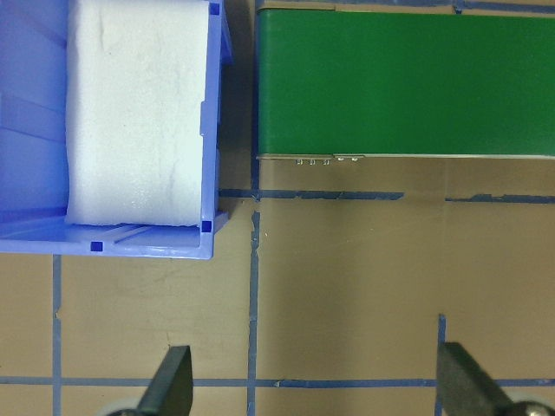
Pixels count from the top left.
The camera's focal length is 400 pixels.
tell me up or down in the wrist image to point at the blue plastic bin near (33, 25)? Up in the wrist-cam view.
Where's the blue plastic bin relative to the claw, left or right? Left.
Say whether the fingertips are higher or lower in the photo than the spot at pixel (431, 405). The fingertips are higher in the photo.
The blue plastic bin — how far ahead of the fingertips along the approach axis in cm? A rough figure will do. Close to 25 cm.
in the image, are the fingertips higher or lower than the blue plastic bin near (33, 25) In the image, the fingertips appear lower than the blue plastic bin near (33, 25).
